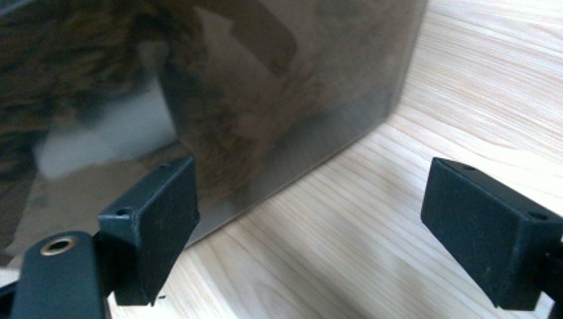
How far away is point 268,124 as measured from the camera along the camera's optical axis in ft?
0.395

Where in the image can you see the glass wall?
(219, 100)

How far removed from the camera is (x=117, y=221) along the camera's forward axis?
6.3 centimetres

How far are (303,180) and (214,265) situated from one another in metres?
0.062

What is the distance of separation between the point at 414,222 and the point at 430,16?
0.162m

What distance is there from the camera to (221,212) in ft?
0.445

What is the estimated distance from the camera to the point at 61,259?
2.22 inches

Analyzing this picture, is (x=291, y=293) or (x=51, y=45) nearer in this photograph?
(x=51, y=45)

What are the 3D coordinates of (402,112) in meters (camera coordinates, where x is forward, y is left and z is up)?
(0.166, -0.070, 0.027)

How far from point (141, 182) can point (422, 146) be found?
135 mm

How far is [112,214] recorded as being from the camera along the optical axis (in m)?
0.063

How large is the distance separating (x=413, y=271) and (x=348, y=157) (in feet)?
0.209

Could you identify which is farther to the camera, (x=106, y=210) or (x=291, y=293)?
(x=291, y=293)

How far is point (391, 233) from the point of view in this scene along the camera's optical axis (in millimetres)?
130

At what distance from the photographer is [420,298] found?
0.371 ft

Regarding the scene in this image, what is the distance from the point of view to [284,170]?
14.6 centimetres

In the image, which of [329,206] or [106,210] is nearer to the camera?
[106,210]

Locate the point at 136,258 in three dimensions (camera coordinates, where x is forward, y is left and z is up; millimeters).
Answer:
(65, 33, -22)
